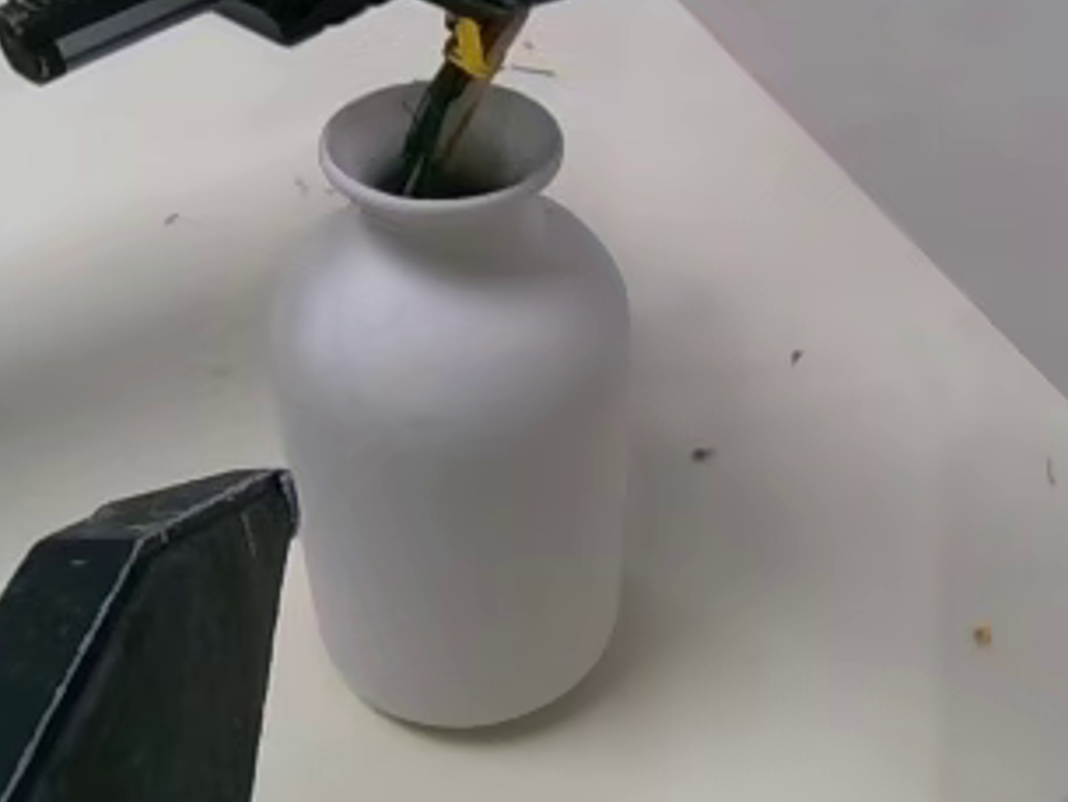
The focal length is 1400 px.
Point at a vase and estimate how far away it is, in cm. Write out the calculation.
Pixel: (453, 330)
Edges: (281, 406), (625, 406)
Apparent size = 625 - 281 = 344 px
Actual size: about 6.7 cm
Depth = focal length * actual size / apparent size = 1400 * 6.7 / 344 = 27.3 cm
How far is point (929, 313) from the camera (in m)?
0.462
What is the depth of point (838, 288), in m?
0.461
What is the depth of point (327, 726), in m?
0.328
